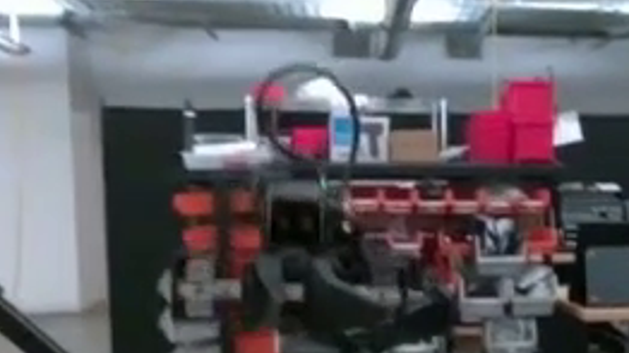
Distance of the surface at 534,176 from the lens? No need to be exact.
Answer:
It's about 90 in away.
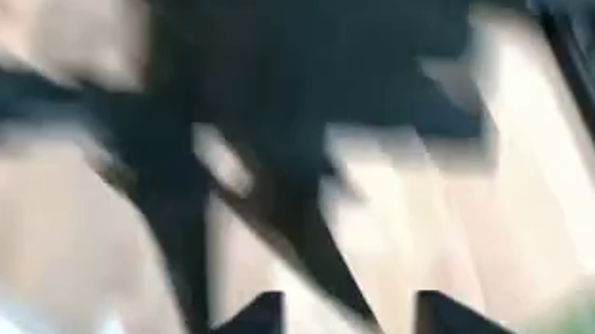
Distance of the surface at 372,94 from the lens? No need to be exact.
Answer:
It's about 7 in away.
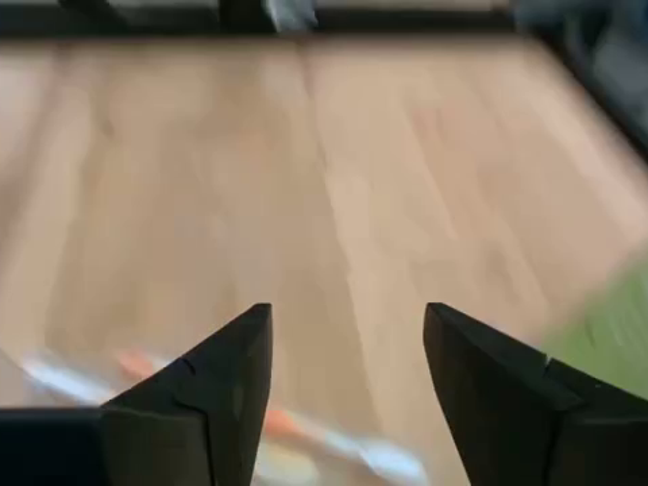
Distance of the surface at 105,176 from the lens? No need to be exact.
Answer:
It's about 14 in away.
